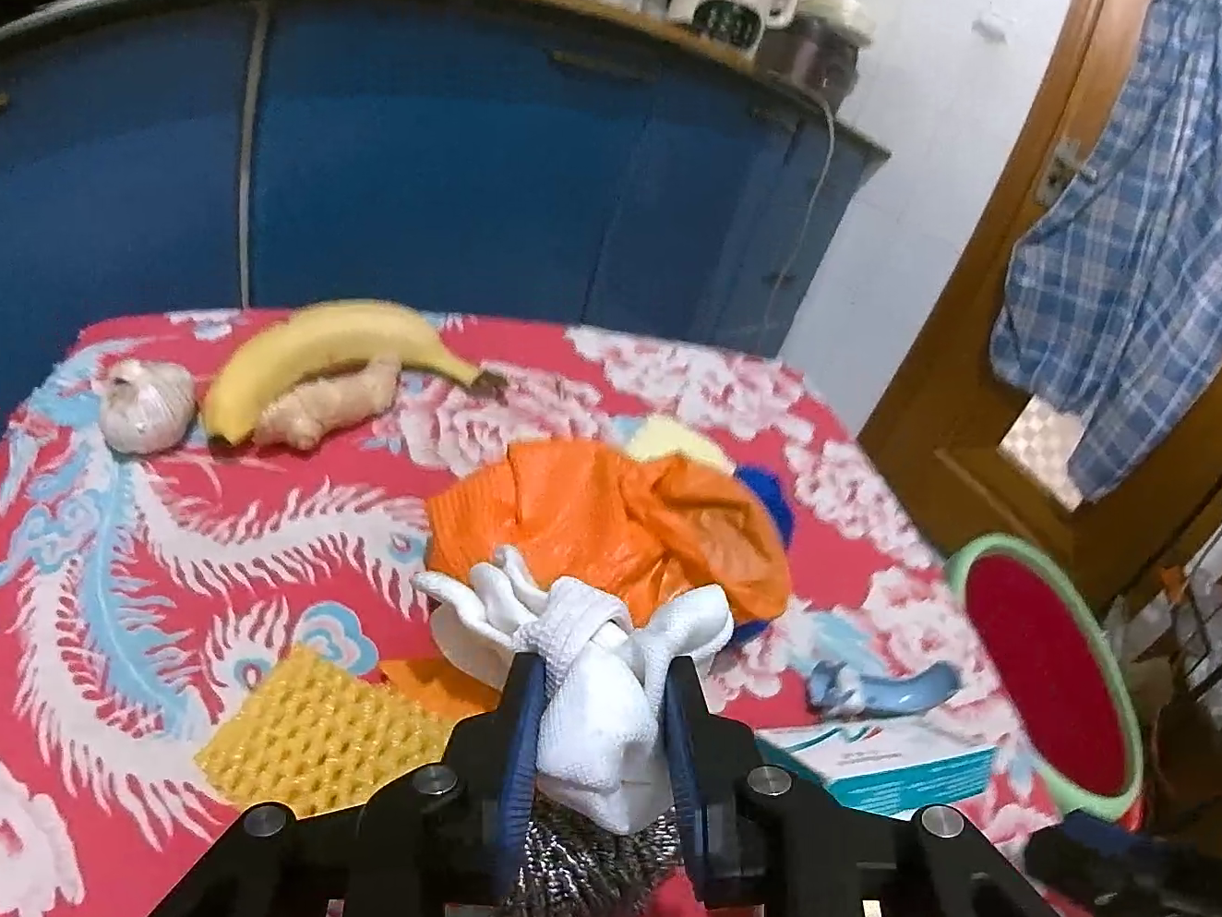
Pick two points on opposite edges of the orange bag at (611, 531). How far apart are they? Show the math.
Physical span ≈ 13.3 cm
Edges: (427, 500), (786, 561)
Span in the image = √((786 - 427)² + (561 - 500)²) = 364 px
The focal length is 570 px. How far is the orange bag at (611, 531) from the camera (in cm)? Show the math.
Distance from the camera = focal length × physical span / span in the image = 570 × 13.3 / 364 = 20.8 cm
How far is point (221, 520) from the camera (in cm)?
20.2
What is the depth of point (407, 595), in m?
0.207
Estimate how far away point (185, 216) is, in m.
0.317
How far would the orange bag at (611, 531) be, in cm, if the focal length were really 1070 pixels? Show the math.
Distance from the camera = focal length × physical span / span in the image = 1070 × 13.3 / 364 = 39.1 cm
